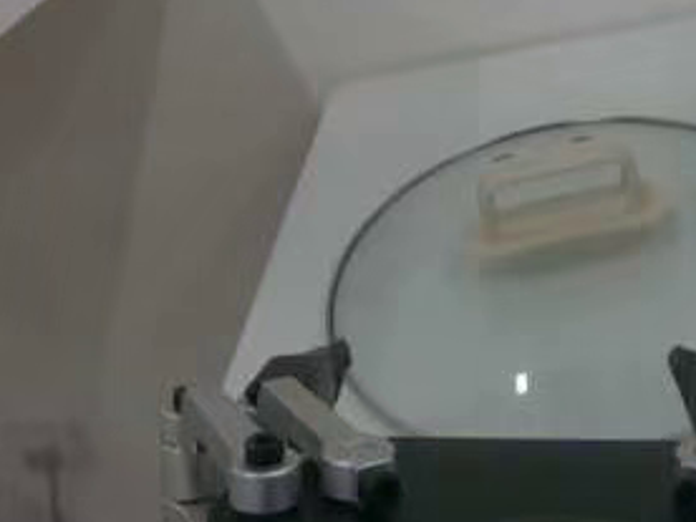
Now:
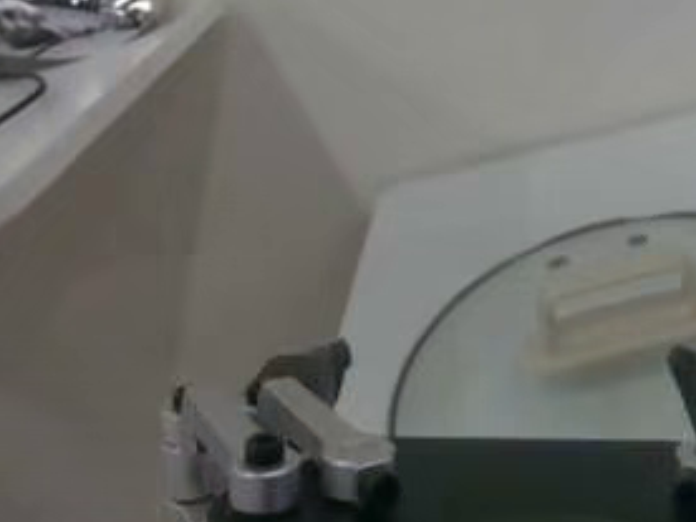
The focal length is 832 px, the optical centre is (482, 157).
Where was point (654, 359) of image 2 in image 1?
[591, 253]
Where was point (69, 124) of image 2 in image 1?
out of view
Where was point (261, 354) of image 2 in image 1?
[207, 248]
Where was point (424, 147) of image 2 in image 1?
[378, 46]
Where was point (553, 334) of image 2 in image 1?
[492, 222]
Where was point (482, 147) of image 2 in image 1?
[436, 49]
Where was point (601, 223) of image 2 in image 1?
[548, 124]
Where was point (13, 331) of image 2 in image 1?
out of view
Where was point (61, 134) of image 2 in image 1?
out of view
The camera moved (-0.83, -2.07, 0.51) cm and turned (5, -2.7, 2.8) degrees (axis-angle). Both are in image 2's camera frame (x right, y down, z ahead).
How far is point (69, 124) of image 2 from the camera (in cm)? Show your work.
Match in image 1: out of view, so can't triangulate
Depth ≈ 45.9 cm
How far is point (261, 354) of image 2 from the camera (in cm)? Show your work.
Match in image 1: (207, 248)
Lens distortion: small
With the camera's turn undone = (207, 248) rotated by (-5, 2.7, -2.8) degrees = (253, 333)
Disparity in y = 333 − 354 = -21 px
Pixels from centre = 333 − 157 = 176 px
Depth = (focal length × move down − pixels from centre × move ahead) / disparity = (832 × (-2.07) − 176 × 0.51) / (-21) = (-1722.24 − 89.76) / (-21) = -1812 / (-21) = 86.3 cm
